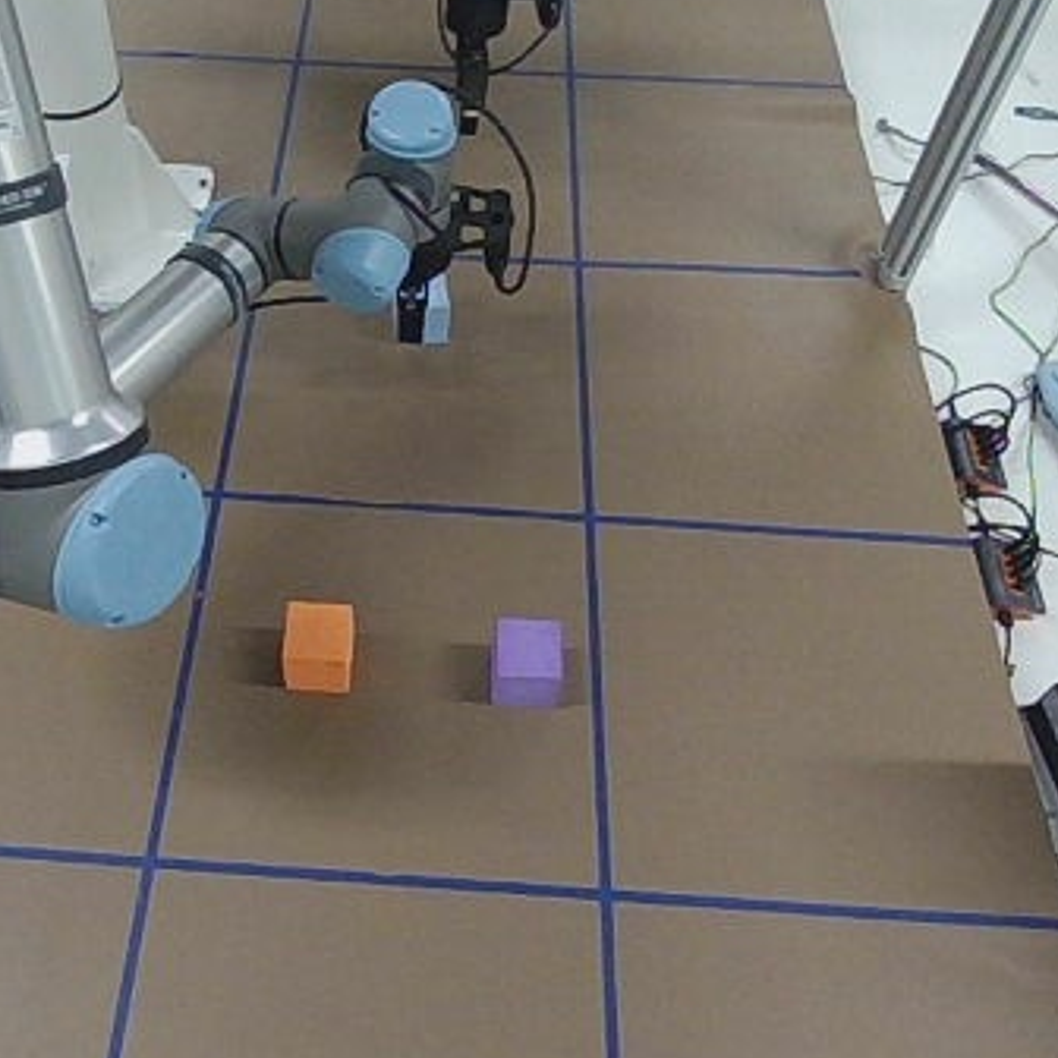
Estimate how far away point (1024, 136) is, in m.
1.77
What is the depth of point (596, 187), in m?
1.54
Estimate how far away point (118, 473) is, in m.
0.73
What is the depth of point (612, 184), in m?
1.55
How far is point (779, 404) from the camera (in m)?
1.32
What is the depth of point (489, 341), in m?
1.38
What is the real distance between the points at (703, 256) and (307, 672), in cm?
77.1
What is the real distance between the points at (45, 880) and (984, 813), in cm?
83.4
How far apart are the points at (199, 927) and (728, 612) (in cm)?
59.2
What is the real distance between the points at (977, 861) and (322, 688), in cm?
60.1
